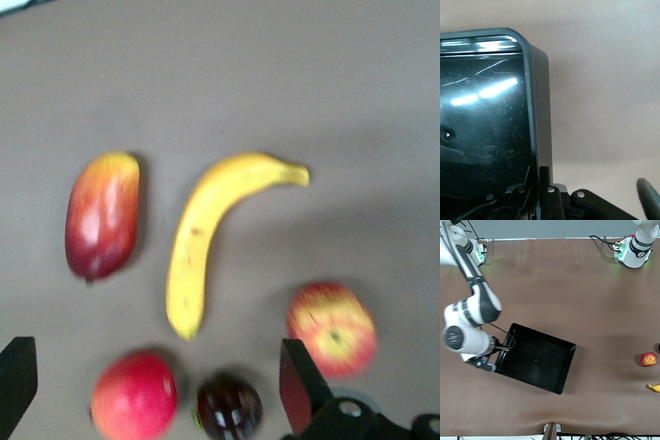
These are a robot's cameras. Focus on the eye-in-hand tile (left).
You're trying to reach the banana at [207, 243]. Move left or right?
Right.
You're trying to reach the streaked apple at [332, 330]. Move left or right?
Right.
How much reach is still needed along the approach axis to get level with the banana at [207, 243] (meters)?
0.205 meters.
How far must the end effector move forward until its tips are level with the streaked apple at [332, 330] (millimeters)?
157 millimeters.
